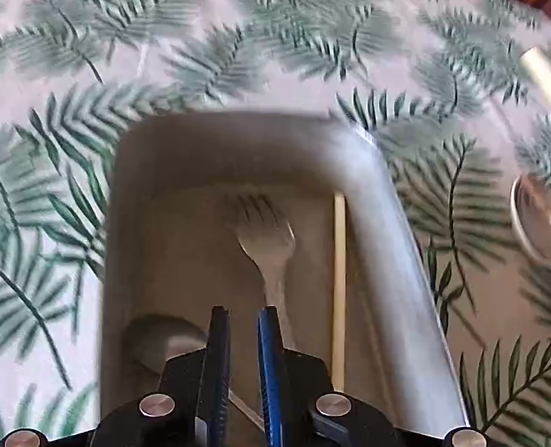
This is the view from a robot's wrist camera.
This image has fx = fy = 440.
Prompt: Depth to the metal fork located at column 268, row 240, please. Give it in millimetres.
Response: Roughly 220 millimetres.

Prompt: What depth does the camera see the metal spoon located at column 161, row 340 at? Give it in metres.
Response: Close to 0.181 metres.

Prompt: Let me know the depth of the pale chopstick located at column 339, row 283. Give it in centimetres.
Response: Its depth is about 21.0 centimetres.

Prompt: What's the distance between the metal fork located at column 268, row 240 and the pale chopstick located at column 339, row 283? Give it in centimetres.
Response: About 4.2 centimetres, straight-line.

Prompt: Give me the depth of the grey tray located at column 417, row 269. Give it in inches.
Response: The depth is 6.6 inches.

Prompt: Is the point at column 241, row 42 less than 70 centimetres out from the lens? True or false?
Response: True.

